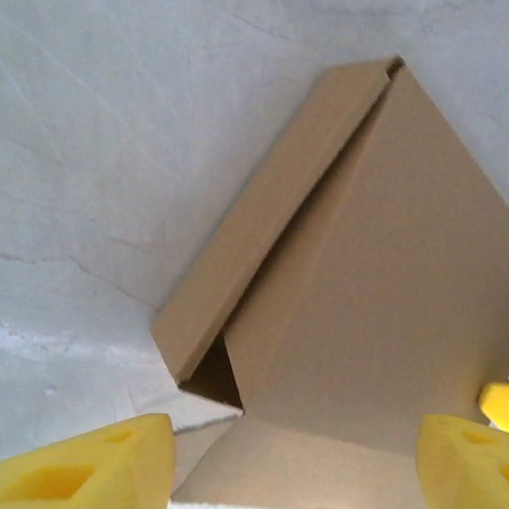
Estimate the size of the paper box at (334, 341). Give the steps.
Real size ≈ 17.8 cm
Edges: (237, 505), (457, 136)
Size in pixels = √((457 − 237)² + (505 − 136)²) = 430 px
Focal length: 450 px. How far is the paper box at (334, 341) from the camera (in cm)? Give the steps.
Depth = focal length × real size / size in pixels = 450 × 17.8 / 430 = 18.6 cm
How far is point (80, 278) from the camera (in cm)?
17.7
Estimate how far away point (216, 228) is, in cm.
19.8
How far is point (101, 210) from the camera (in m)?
0.17
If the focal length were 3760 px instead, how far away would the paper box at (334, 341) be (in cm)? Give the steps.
Depth = focal length × real size / size in pixels = 3760 × 17.8 / 430 = 155.6 cm
